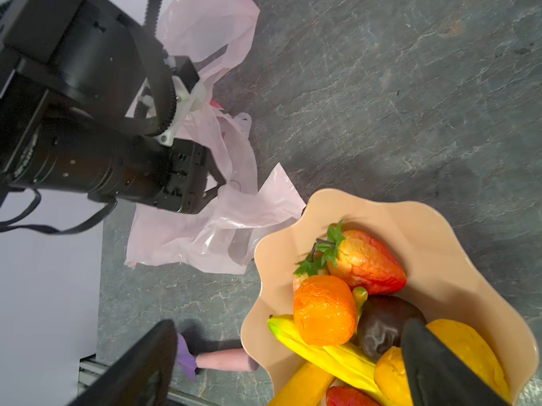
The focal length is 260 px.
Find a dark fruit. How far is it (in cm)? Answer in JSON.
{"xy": [385, 324], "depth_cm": 22.8}
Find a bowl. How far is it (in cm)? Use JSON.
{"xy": [438, 250], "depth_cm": 22.4}
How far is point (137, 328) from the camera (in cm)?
53.4
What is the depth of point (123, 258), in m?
0.597
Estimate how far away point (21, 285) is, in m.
0.591
